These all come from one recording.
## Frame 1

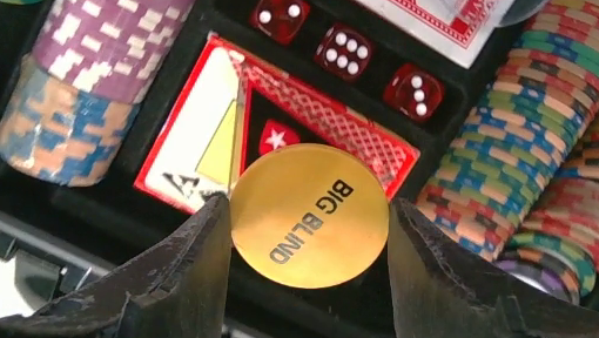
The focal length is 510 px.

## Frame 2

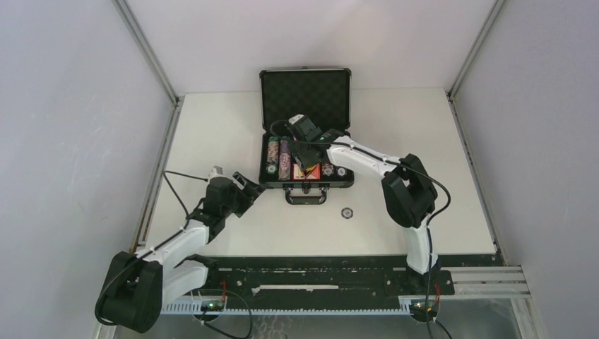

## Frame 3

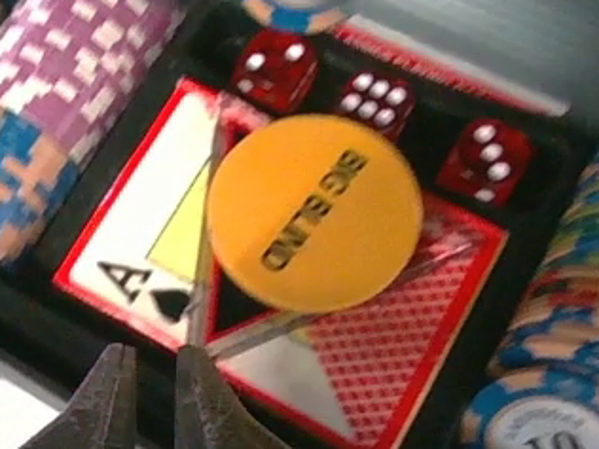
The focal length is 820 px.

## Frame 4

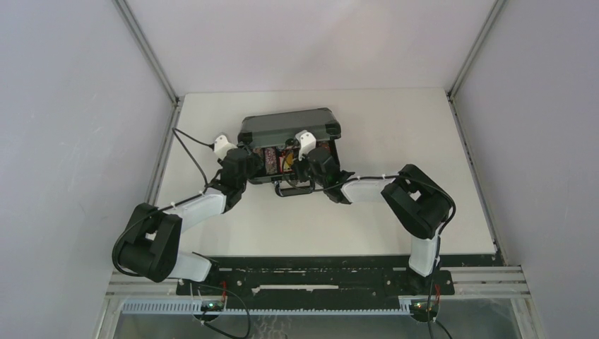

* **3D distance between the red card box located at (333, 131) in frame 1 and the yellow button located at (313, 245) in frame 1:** 51 mm
